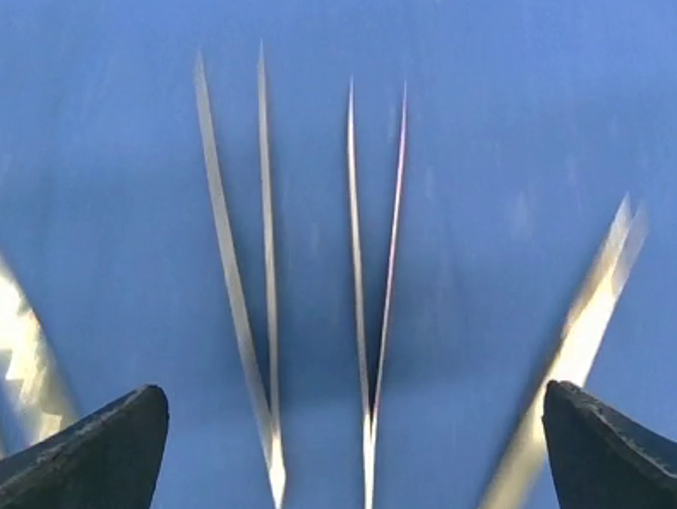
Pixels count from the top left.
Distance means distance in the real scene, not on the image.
Pixel (x=88, y=290) and pixel (x=14, y=326): distance? Spell it out. -> twenty-three millimetres
How far back from the lens is pixel (x=192, y=468)? Spell it out. -> two hundred one millimetres
Could you estimate how far pixel (x=175, y=194) is from the camera? Spell it out. -> one hundred ninety-four millimetres
Distance of pixel (x=592, y=67) relative to pixel (x=518, y=43)? Spell it out. -> twenty-four millimetres
